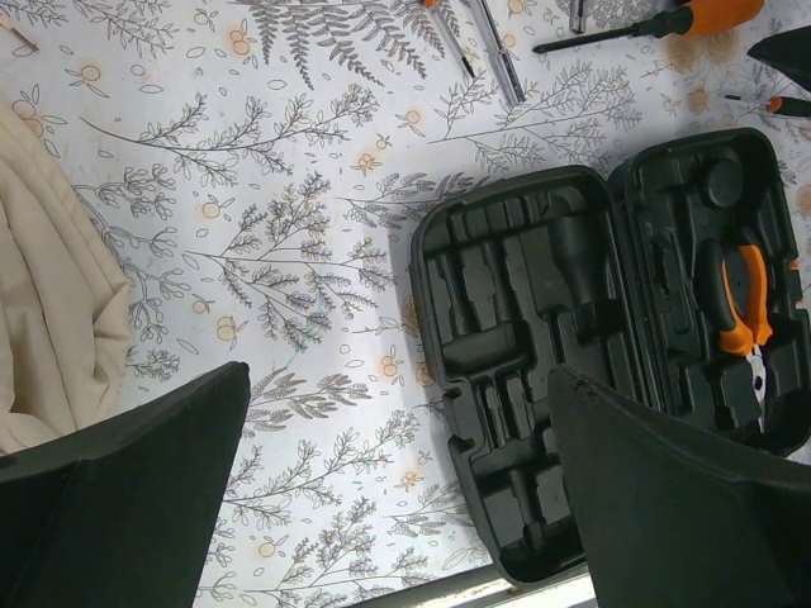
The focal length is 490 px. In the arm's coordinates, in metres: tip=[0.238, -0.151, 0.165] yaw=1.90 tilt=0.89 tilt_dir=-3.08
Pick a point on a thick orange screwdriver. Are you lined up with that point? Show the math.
Thick orange screwdriver: pixel (677, 22)
Spot straight below the gripper: (320, 334)
Error right in the picture ≈ 0.249 m
Error up in the picture ≈ 0.218 m
Picture right, in the arm's axes = (cos(yaw), sin(yaw)) = (cos(1.90), sin(1.90)) = (-0.323, 0.946)
Picture up, in the arm's axes = (-sin(yaw), cos(yaw)) = (-0.946, -0.323)
Move = error right × picture right + error up × picture up = 0.249 × (-0.323, 0.946) + 0.218 × (-0.946, -0.323) = (-0.287, 0.165) m
Goal = tip + move = (0.238, -0.151) + (-0.287, 0.165) = (-0.049, 0.014) m
Length of the move = √((-0.287)² + 0.165²) = 0.331 m
Lined up (within 0.02 m)? 0.331 ≥ 0.02, so no
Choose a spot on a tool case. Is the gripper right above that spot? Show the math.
Tool case: pixel (545, 269)
Spot straight below the gripper: (320, 334)
Error right in the picture ≈ 0.143 m
Error up in the picture ≈ 0.040 m
Picture right, in the arm's axes = (cos(yaw), sin(yaw)) = (cos(1.90), sin(1.90)) = (-0.323, 0.946)
Picture up, in the arm's axes = (-sin(yaw), cos(yaw)) = (-0.946, -0.323)
Move = error right × picture right + error up × picture up = 0.143 × (-0.323, 0.946) + 0.040 × (-0.946, -0.323) = (-0.084, 0.122) m
Goal = tip + move = (0.238, -0.151) + (-0.084, 0.122) = (0.154, -0.029) m
Length of the move = √((-0.084)² + 0.122²) = 0.148 m
Lined up (within 0.02 m)? 0.148 ≥ 0.02, so no
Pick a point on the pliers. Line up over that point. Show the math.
Pliers: pixel (744, 335)
Spot straight below the gripper: (320, 334)
Error right in the picture ≈ 0.308 m
Error up in the picture ≈ -0.006 m
Picture right, in the arm's axes = (cos(yaw), sin(yaw)) = (cos(1.90), sin(1.90)) = (-0.323, 0.946)
Picture up, in the arm's axes = (-sin(yaw), cos(yaw)) = (-0.946, -0.323)
Move = error right × picture right + error up × picture up = 0.308 × (-0.323, 0.946) + (-0.006) × (-0.946, -0.323) = (-0.094, 0.293) m
Goal = tip + move = (0.238, -0.151) + (-0.094, 0.293) = (0.144, 0.142) m
Length of the move = √((-0.094)² + 0.293²) = 0.308 m
Lined up before moving (within 0.02 m)? 0.308 ≥ 0.02, so no
